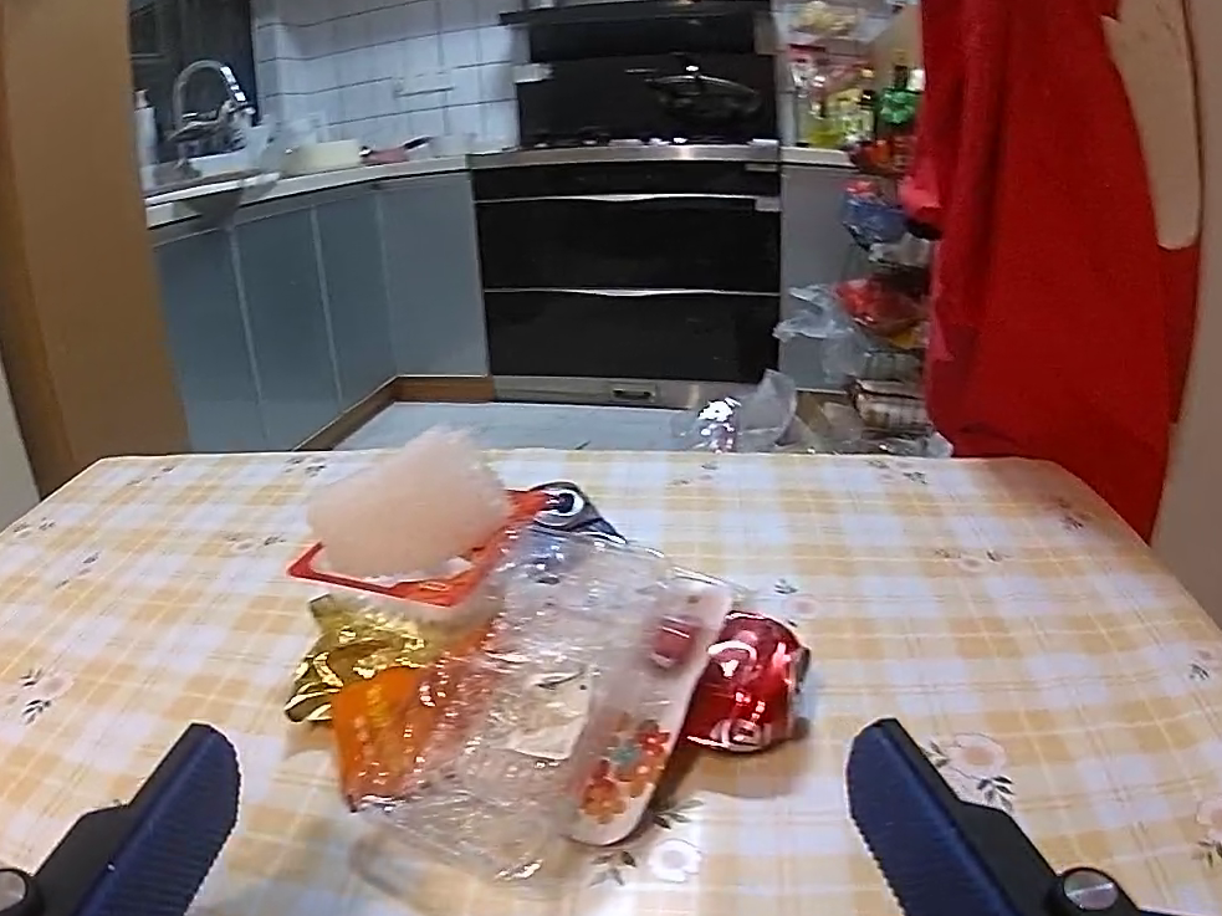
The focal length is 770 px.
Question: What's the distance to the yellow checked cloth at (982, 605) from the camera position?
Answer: The yellow checked cloth at (982, 605) appears at a camera distance of 50.1 cm.

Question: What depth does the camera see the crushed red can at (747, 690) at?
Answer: From where the picture was taken, the crushed red can at (747, 690) is about 39.0 cm away.

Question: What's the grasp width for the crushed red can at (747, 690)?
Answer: To fit around the crushed red can at (747, 690), the fingers should spread 5.4 cm.

